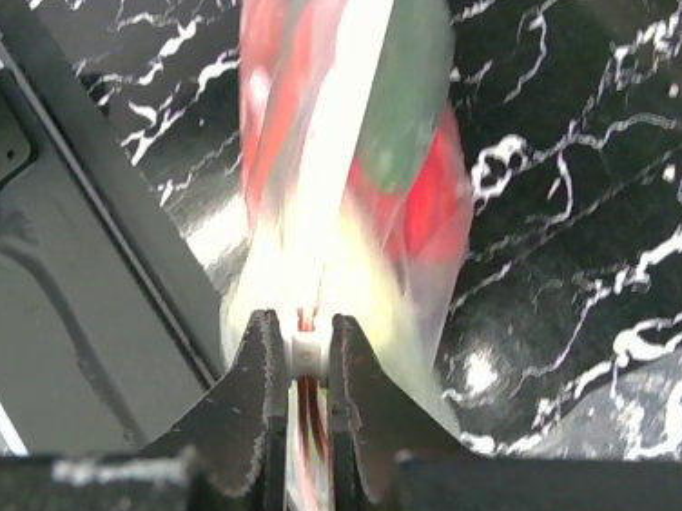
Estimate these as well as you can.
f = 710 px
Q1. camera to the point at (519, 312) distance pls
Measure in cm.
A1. It's roughly 41.6 cm from the lens.

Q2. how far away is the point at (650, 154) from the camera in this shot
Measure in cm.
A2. 41.3 cm or so.

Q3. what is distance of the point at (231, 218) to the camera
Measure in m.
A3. It's 0.446 m away.

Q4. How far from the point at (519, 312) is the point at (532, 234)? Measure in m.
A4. It's about 0.046 m.

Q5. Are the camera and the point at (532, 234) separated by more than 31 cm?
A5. Yes.

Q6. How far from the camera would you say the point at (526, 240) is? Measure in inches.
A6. Approximately 16.5 in.

